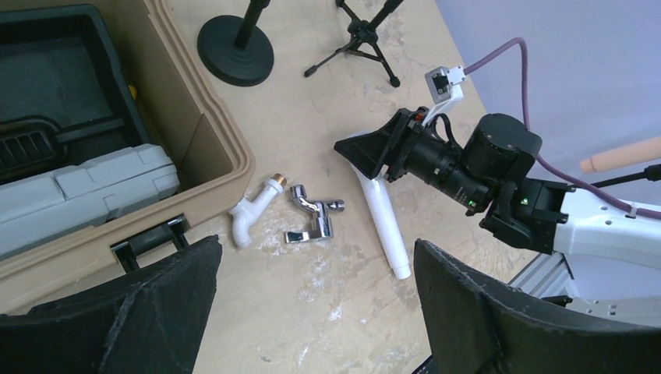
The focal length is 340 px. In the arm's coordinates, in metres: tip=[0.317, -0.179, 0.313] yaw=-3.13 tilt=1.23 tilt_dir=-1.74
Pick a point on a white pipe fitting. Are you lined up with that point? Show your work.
White pipe fitting: at (246, 212)
Where the gripper would land if lowered straight down: (209, 285)
Error right in the picture: about 0.029 m
Error up in the picture: about 0.088 m
Picture right, in the arm's axes = (cos(yaw), sin(yaw)) = (cos(-3.13), sin(-3.13)) = (-1.000, -0.012)
Picture up, in the arm's axes = (-sin(yaw), cos(yaw)) = (0.012, -1.000)
Move = error right * picture right + error up * picture up = 0.029 * (-1.000, -0.012) + 0.088 * (0.012, -1.000) = (-0.028, -0.088) m
Target = tip + move = (0.317, -0.179) + (-0.028, -0.088) = (0.289, -0.267) m
Length of the move = sqrt((-0.028)^2 + (-0.088)^2) = 0.092 m
Lined up (within 0.02 m)? 0.092 >= 0.02, so no
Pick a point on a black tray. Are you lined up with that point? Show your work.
Black tray: at (69, 118)
Where the gripper would land if lowered straight down: (209, 285)
Error right in the picture: about -0.159 m
Error up in the picture: about 0.147 m
Picture right, in the arm's axes = (cos(yaw), sin(yaw)) = (cos(-3.13), sin(-3.13)) = (-1.000, -0.012)
Picture up, in the arm's axes = (-sin(yaw), cos(yaw)) = (0.012, -1.000)
Move = error right * picture right + error up * picture up = -0.159 * (-1.000, -0.012) + 0.147 * (0.012, -1.000) = (0.161, -0.145) m
Target = tip + move = (0.317, -0.179) + (0.161, -0.145) = (0.478, -0.324) m
Length of the move = sqrt(0.161^2 + (-0.145)^2) = 0.217 m
Lined up (within 0.02 m)? 0.217 >= 0.02, so no
